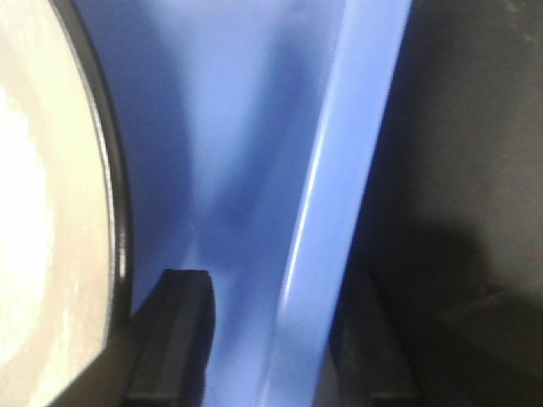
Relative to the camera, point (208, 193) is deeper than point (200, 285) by 3.7 cm.
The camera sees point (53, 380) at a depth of 11.7 cm.
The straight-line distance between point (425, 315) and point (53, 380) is 10.4 cm.
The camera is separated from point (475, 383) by 10.4 cm.
